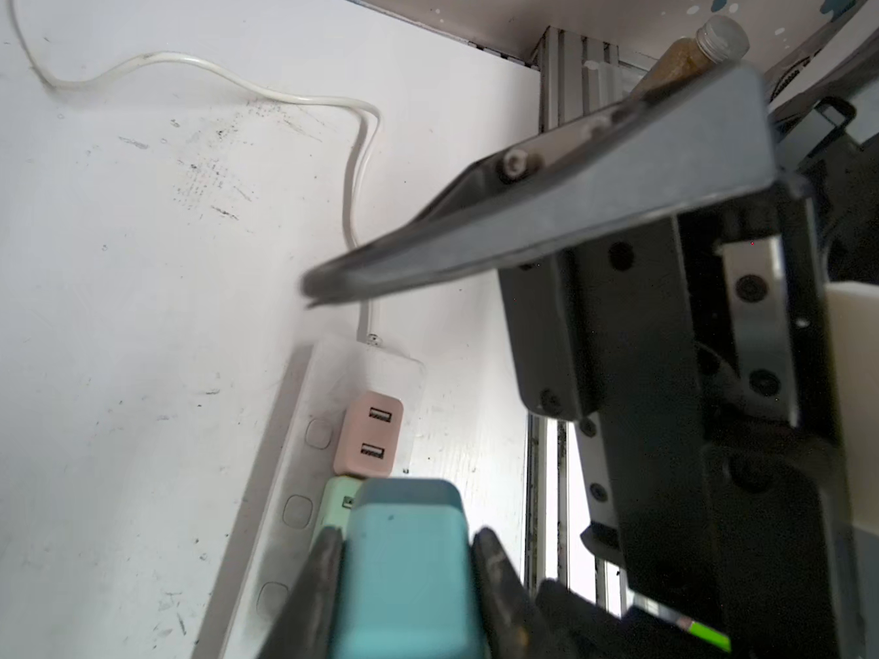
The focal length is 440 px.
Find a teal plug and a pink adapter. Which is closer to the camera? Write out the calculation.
Teal plug: pixel (405, 578), depth ~ 7.8 cm
Pink adapter: pixel (369, 433), depth ~ 23.4 cm
Depths: 7.8 < 23.4
Closer: teal plug
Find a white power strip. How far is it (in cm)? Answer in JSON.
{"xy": [308, 473], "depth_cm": 26.3}
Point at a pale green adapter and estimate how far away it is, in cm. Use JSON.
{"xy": [336, 503], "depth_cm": 22.0}
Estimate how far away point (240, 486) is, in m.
0.279
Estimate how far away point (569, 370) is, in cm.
12.0
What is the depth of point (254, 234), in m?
0.338
